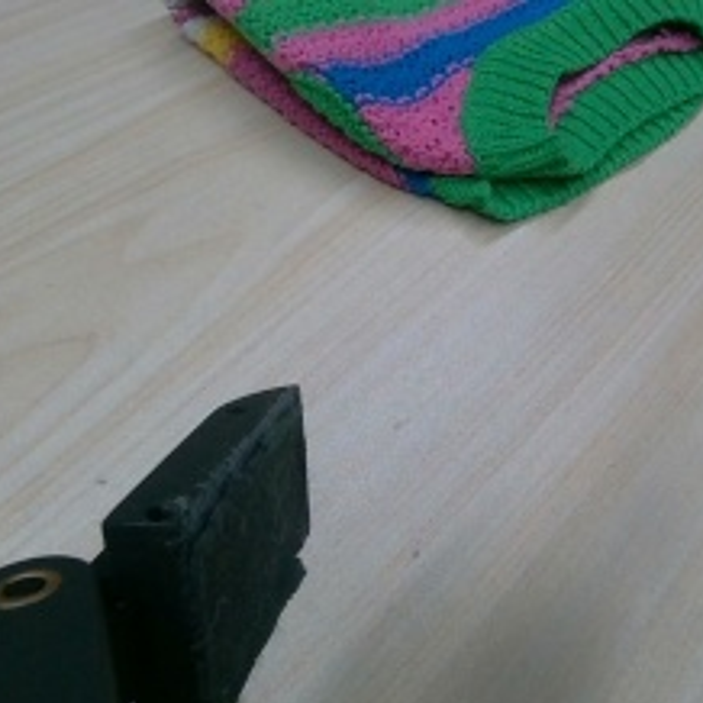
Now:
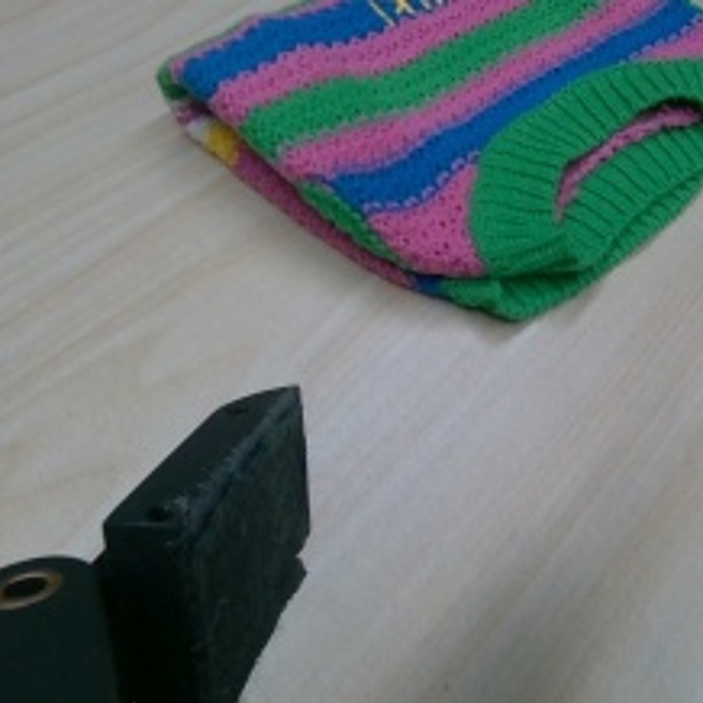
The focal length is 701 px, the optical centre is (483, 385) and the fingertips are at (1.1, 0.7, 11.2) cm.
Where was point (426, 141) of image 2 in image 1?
[422, 44]
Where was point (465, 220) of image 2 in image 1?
[458, 119]
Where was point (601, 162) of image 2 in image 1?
[597, 80]
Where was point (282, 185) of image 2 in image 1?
[276, 82]
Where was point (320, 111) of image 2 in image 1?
[317, 7]
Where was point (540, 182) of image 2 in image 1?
[534, 89]
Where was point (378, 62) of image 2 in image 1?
out of view
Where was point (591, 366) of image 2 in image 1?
[578, 268]
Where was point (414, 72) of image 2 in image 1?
out of view
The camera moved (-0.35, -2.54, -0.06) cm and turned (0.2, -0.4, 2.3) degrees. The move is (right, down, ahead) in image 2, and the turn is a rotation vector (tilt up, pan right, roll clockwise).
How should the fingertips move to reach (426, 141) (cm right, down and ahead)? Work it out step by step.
Same point in image 1: (422, 44)
Lens distortion: small
Corrected for the turn = (422, 44) rotated by (-0.2, 0.4, -2.3) degrees = (413, 50)
Disparity in y = 50 - 141 = -91 px
Pixels from centre = 50 - 385 = -335 px
Depth = (focal length * move down - pixels from centre * move ahead) / disparity = (701 * (-2.54) - (-335) * (-0.06)) / (-91) = (-1780.54 - 20.1) / (-91) = -1800.64 / (-91) = 19.8 cm
Right of the camera = (x - centre x) * depth / focal length = (426 - 483) * 19.8 / 701 = -1.6 cm
Down from the camera = (y - centre y) * depth / focal length = (141 - 385) * 19.8 / 701 = -6.9 cm
From the fingertips = (right, down, depth) - fingertips = (-1.6, -6.9, 19.8) - (1.1, 0.7, 11.2) = (-2.7, -7.6, 8.6) cm
Between the fingers? no
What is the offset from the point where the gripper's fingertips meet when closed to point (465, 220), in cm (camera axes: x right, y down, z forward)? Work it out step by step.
Same point in image 1: (458, 119)
Lens distortion: small
Corrected for the turn = (458, 119) rotated by (-0.2, 0.4, -2.3) degrees = (452, 123)
Disparity in y = 123 - 220 = -97 px
Pixels from centre = 123 - 385 = -262 px
Depth = (focal length * move down - pixels from centre * move ahead) / disparity = (701 * (-2.54) - (-262) * (-0.06)) / (-97) = (-1780.54 - 15.72) / (-97) = -1796.26 / (-97) = 18.5 cm
Right of the camera = (x - centre x) * depth / focal length = (465 - 483) * 18.5 / 701 = -0.5 cm
Down from the camera = (y - centre y) * depth / focal length = (220 - 385) * 18.5 / 701 = -4.4 cm
From the fingertips = (right, down, depth) - fingertips = (-0.5, -4.4, 18.5) - (1.1, 0.7, 11.2) = (-1.6, -5.1, 7.3) cm
Between the fingers? no
